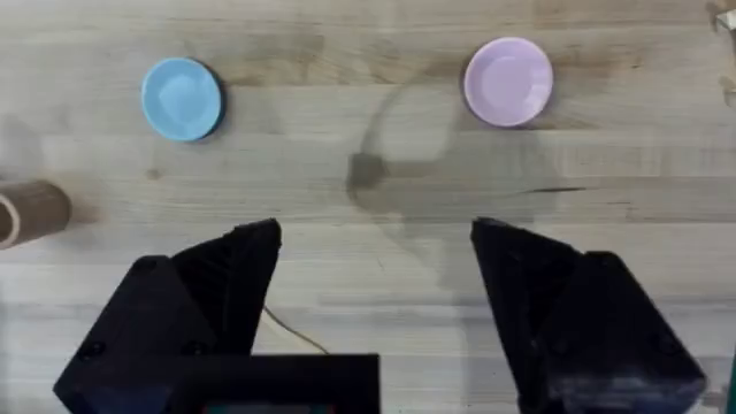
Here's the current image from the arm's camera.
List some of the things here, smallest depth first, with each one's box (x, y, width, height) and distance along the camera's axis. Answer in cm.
1. pink bowl: [463, 37, 90, 91]; 39.1 cm
2. brown cardboard tube: [0, 181, 71, 69]; 40.2 cm
3. blue bowl: [141, 57, 82, 84]; 41.2 cm

